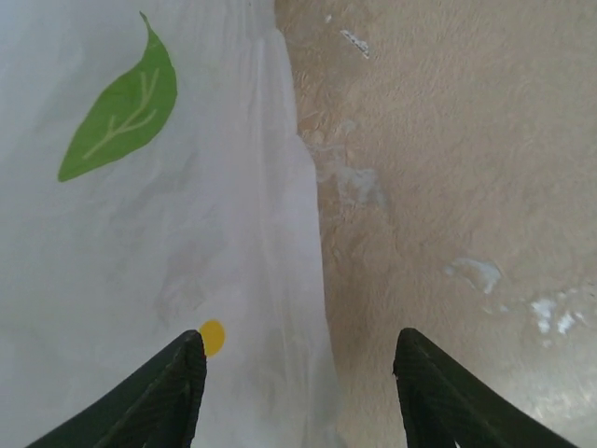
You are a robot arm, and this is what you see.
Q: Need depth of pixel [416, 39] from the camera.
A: 4.2 inches
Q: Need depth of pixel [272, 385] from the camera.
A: 5.0 inches
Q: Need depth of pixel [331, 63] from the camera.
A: 4.5 inches
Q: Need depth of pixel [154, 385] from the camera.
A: 2.7 inches
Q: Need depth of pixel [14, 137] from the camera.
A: 6.1 inches
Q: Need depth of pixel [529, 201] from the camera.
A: 3.9 inches
